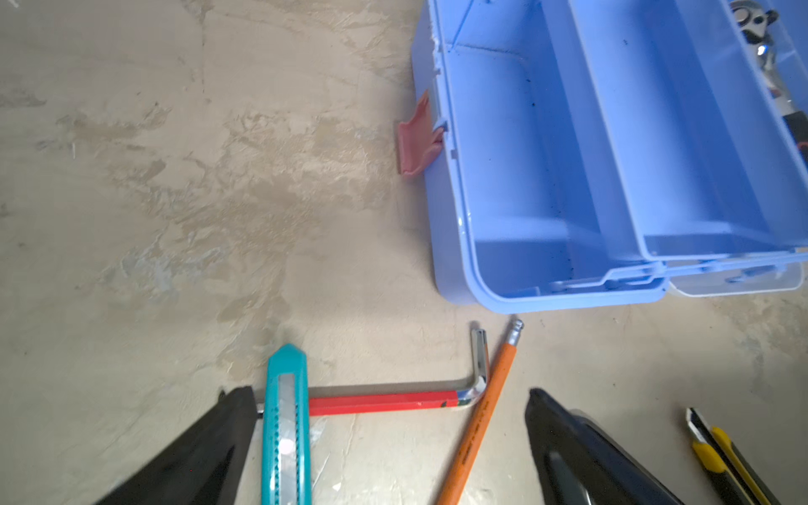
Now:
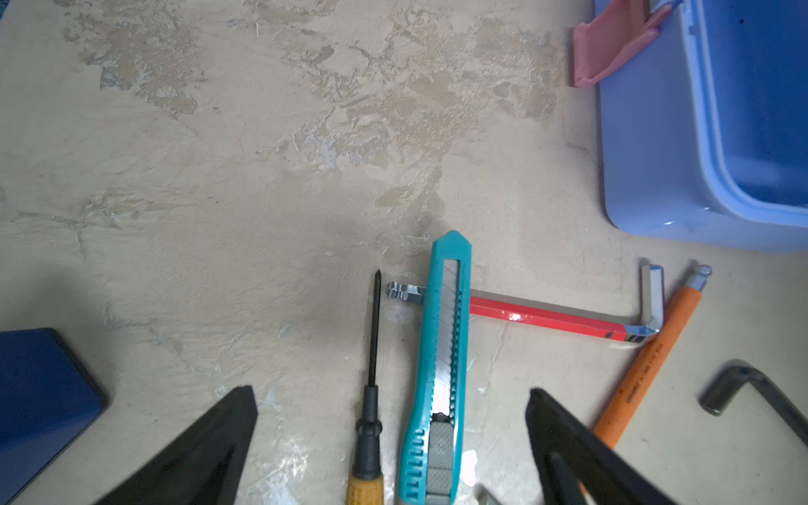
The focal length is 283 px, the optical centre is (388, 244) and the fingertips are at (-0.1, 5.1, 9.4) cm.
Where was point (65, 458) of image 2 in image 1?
out of view
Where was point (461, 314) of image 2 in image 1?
[299, 427]
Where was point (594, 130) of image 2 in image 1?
[424, 213]
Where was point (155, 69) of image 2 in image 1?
out of view
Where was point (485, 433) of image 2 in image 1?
out of view
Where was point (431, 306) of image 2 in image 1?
[268, 425]
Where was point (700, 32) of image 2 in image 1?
[458, 156]
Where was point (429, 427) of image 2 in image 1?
out of view
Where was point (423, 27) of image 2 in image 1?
[260, 132]
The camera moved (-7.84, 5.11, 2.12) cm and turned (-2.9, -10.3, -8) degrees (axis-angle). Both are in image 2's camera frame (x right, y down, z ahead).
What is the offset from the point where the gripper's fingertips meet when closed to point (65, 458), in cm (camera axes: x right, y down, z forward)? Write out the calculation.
Same point in image 1: out of view, so can't triangulate
Depth by eye ≈ 16.0 cm
Right of the camera ≈ -18.3 cm
Down from the camera ≈ 11.4 cm
Offset = (right, down, depth) − fingertips = (-18.3, 11.4, 16.0) − (-0.1, 5.1, 9.4) = (-18.2, 6.3, 6.6) cm
Is that point where the fingertips would close? no
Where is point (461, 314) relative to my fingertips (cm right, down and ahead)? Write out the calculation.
Same point in image 1: (299, 427)
Lens distortion: small
With the camera's turn undone = (299, 427) rotated by (2.9, 10.3, 8) degrees = (333, 390)
Shift in x = 333 − 461 = -128 px
Pixels from centre = 333 − 388 = -55 px
Depth = (focal length × move right − pixels from centre × move ahead) ÷ shift = (283 × (-7.84) − (-55) × 2.12) ÷ (-128) = (-2218.72 − (-116.6)) ÷ (-128) = -2102.12 ÷ (-128) = 16.4 cm
Right of the camera ≈ 4.3 cm
Down from the camera ≈ 3.8 cm
Offset = (right, down, depth) − fingertips = (4.3, 3.8, 16.4) − (-0.1, 5.1, 9.4) = (4.4, -1.3, 7.0) cm
Is that point where the fingertips would close? no
